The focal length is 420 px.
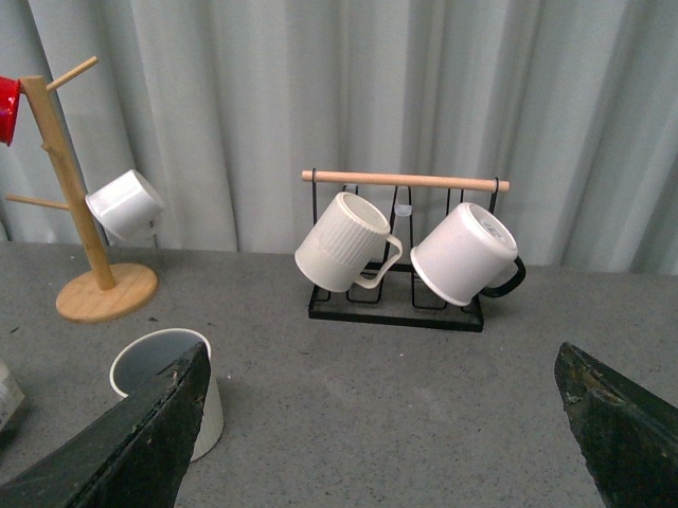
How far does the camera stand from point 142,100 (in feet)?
1.971

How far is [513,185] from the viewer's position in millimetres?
655

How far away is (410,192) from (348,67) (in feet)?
0.658

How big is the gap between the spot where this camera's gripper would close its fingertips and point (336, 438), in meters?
0.335

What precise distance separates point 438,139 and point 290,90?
0.753ft

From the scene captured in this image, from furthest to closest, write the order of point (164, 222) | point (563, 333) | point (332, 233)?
point (164, 222) → point (563, 333) → point (332, 233)

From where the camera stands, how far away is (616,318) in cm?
56.1

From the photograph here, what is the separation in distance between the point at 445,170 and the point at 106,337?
52.4 cm

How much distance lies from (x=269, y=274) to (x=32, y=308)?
32.7cm

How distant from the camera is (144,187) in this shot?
0.535 m

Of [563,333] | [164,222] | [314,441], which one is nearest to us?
[314,441]

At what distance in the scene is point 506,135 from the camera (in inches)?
24.13

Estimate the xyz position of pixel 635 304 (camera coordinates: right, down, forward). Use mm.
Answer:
(416, 64, 588)

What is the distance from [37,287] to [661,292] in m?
0.919

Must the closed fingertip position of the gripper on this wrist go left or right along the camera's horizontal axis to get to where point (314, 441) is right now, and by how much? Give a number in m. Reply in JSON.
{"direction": "left", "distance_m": 0.032}

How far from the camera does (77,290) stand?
59.2 centimetres

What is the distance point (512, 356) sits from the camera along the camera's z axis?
0.498 meters

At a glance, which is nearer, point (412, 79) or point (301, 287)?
point (412, 79)

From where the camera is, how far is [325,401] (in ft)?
1.439

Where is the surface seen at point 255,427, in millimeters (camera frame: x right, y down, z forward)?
(-82, 164, 410)

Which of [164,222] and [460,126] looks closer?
[460,126]

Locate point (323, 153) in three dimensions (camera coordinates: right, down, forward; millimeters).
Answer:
(-23, -153, 614)

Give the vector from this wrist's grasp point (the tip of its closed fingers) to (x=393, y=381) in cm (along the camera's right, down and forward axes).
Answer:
(5.1, 11.2, 36.2)

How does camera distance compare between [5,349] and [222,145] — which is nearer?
[5,349]

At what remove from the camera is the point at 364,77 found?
57.3 centimetres

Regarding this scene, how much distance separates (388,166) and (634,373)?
15.76 inches

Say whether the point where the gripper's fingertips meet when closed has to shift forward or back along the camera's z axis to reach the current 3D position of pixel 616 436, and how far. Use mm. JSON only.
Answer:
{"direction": "back", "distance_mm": 21}
